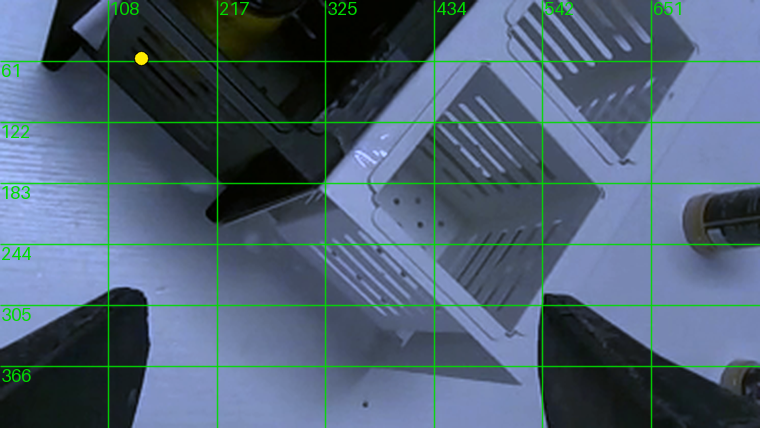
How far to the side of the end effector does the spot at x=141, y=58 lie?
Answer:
About 0.084 m to the left.
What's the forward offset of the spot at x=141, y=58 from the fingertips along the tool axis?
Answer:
0.163 m more.
